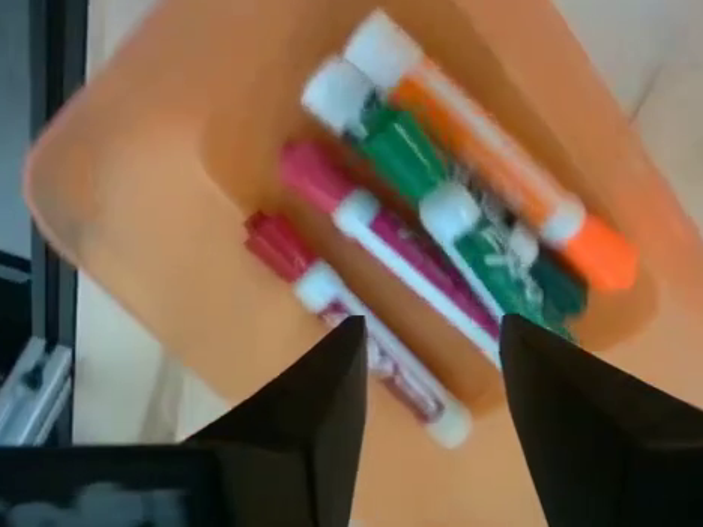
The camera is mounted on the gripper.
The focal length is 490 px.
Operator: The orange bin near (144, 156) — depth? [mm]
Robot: About 187 millimeters
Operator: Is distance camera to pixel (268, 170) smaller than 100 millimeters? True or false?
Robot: False
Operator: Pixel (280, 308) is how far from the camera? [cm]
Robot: About 20.0 centimeters
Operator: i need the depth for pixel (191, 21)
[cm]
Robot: About 16.5 centimeters
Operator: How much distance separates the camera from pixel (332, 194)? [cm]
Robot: About 16.0 centimeters
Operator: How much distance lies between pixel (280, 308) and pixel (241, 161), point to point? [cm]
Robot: About 5.9 centimeters
